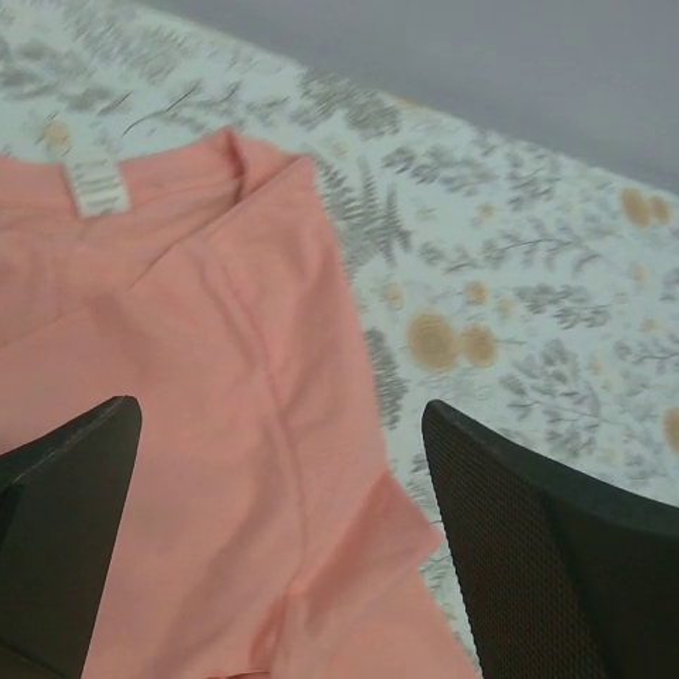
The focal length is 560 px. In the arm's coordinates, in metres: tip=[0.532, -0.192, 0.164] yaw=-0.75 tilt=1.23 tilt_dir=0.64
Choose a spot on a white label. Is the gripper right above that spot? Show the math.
White label: pixel (92, 173)
Going straight down, the gripper lands at: (148, 459)
Error right in the image ≈ -0.042 m
Error up in the image ≈ 0.142 m
Image right, in the arm's axes = (cos(yaw), sin(yaw)) = (cos(-0.75), sin(-0.75)) = (0.732, -0.682)
Image up, in the arm's axes = (-sin(yaw), cos(yaw)) = (0.682, 0.732)
Move = error right × image right + error up × image up = -0.042 × (0.732, -0.682) + 0.142 × (0.682, 0.732) = (0.066, 0.133) m
Target = tip + move = (0.532, -0.192) + (0.066, 0.133) = (0.598, -0.059) m
Distance to move = √(0.066² + 0.133²) = 0.148 m
Lined up (within 0.02 m)? 0.148 ≥ 0.02, so no
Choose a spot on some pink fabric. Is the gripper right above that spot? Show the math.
Pink fabric: pixel (272, 541)
Going straight down, the gripper lands at: (148, 459)
Error right in the image ≈ 0.067 m
Error up in the image ≈ -0.037 m
Image right, in the arm's axes = (cos(yaw), sin(yaw)) = (cos(-0.75), sin(-0.75)) = (0.732, -0.682)
Image up, in the arm's axes = (-sin(yaw), cos(yaw)) = (0.682, 0.732)
Move = error right × image right + error up × image up = 0.067 × (0.732, -0.682) + (-0.037) × (0.682, 0.732) = (0.024, -0.073) m
Target = tip + move = (0.532, -0.192) + (0.024, -0.073) = (0.556, -0.265) m
Distance to move = √(0.024² + (-0.073)²) = 0.077 m
Lined up (within 0.02 m)? 0.077 ≥ 0.02, so no
